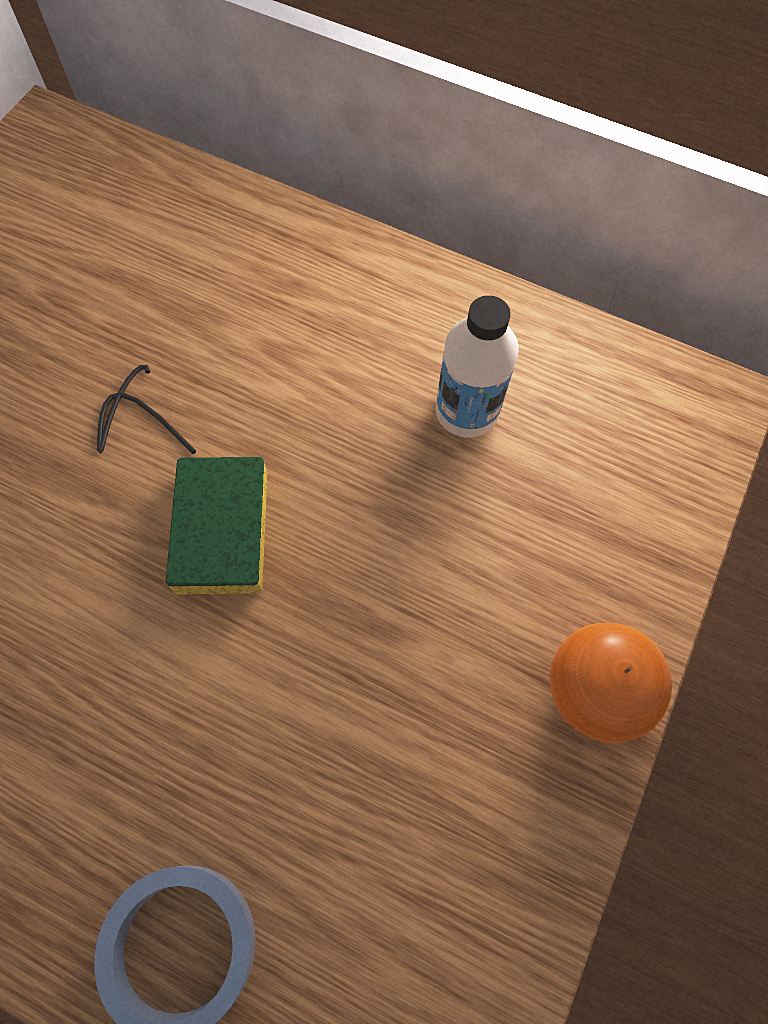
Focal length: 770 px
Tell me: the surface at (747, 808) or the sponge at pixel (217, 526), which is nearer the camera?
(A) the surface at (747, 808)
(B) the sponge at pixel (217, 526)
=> B
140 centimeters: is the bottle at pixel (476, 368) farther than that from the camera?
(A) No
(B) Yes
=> A
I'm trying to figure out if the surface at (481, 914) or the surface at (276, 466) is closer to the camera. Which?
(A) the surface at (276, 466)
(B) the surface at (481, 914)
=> B
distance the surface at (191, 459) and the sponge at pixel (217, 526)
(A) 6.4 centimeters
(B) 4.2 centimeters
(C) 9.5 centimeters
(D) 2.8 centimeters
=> A
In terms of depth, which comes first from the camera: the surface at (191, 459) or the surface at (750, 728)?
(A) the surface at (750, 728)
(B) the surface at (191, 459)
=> B
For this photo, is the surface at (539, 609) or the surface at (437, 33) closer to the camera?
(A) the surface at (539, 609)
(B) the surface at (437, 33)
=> A
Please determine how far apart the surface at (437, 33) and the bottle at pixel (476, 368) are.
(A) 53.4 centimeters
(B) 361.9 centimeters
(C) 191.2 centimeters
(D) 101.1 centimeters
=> C
